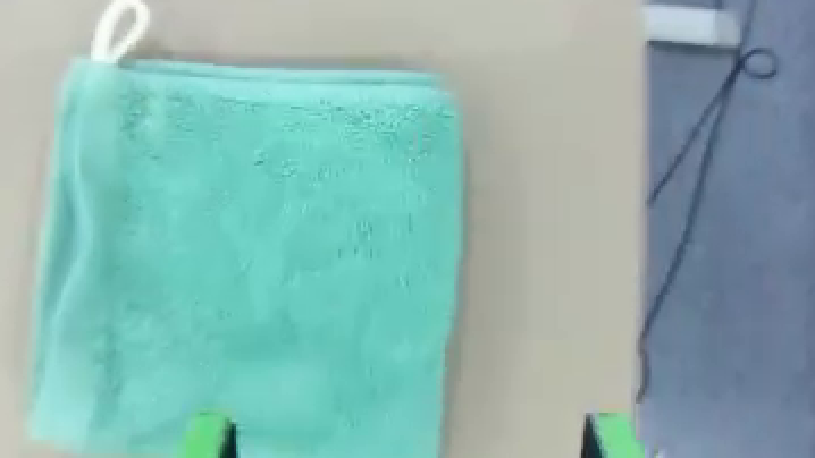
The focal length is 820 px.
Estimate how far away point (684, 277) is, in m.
1.268
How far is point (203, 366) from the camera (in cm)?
32.3
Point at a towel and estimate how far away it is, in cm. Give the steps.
Pixel: (250, 268)
Edge pixels: (47, 218), (459, 268)
Span in pixels = √((459 − 47)² + (268 − 218)²) = 415 px
Real span ≈ 17.4 cm
Distance = focal length × real span / span in pixels = 820 × 17.4 / 415 = 34.4 cm
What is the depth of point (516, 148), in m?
0.359
